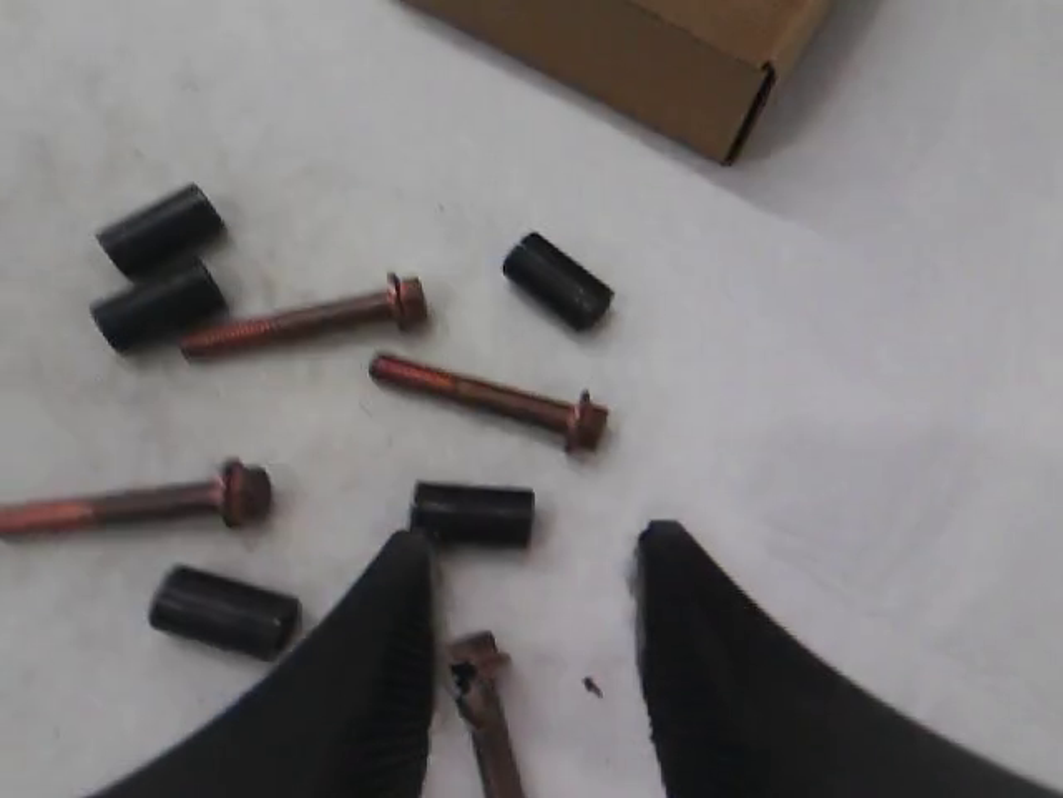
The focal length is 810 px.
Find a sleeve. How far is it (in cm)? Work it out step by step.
Location: (474, 514)
Opposite edges: (410, 512), (533, 517)
Size in pixels = √((533 - 410)² + (517 - 512)²) = 123 px
Actual size ≈ 3.3 cm
Depth = focal length × actual size / size in pixels = 810 × 3.3 / 123 = 21.7 cm
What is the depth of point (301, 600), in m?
0.219
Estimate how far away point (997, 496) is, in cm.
24.7
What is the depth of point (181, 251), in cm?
24.7
